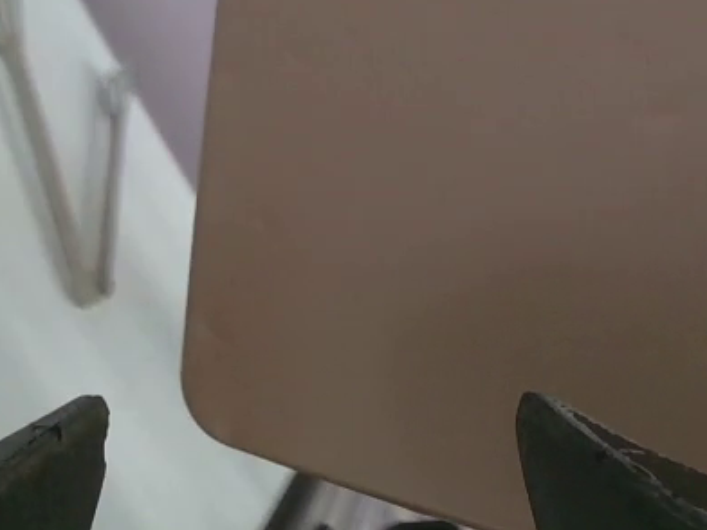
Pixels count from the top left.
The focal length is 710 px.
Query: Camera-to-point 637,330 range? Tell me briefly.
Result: Somewhere near 16.0cm.
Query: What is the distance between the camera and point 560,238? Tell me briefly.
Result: Somewhere near 16.7cm.
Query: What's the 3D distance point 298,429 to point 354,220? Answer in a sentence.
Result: My estimate is 5.3cm.
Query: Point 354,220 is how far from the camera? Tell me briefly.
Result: Approximately 17.5cm.
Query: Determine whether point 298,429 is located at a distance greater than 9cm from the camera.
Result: yes
